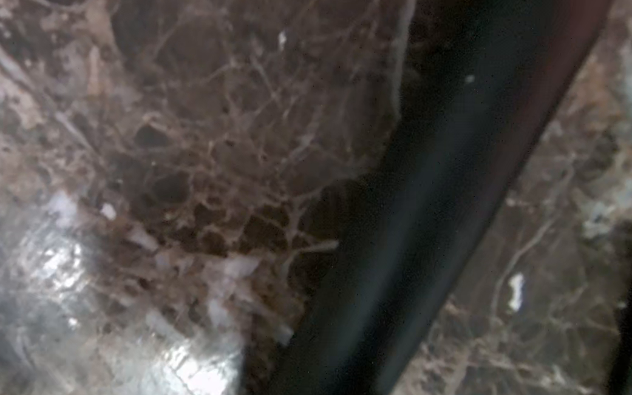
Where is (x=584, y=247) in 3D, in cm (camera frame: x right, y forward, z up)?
(6.3, 11.9, -1.2)

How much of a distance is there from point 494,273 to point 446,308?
14 millimetres

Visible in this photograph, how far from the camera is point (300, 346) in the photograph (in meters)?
0.094

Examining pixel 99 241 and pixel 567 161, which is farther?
pixel 567 161

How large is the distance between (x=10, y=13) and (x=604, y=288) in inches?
6.04

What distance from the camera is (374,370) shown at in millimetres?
87

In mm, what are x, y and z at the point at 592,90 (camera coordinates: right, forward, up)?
(58, 111, 21)

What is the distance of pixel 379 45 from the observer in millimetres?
98

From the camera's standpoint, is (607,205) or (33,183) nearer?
(33,183)

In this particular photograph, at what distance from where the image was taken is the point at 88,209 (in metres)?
0.088

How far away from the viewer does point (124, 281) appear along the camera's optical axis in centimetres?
9.3

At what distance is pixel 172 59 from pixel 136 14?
11mm

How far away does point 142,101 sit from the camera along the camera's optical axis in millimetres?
87

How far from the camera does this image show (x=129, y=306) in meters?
0.094

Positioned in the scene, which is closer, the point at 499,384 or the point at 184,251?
the point at 184,251

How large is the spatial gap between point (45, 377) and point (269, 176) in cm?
7.7

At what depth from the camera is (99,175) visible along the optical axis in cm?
8.7

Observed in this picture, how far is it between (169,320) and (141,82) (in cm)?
5.5

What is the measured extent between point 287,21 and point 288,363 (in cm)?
7.2

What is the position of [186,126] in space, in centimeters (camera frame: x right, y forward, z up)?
(-3.0, 9.0, 1.5)

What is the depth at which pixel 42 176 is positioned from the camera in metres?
0.084
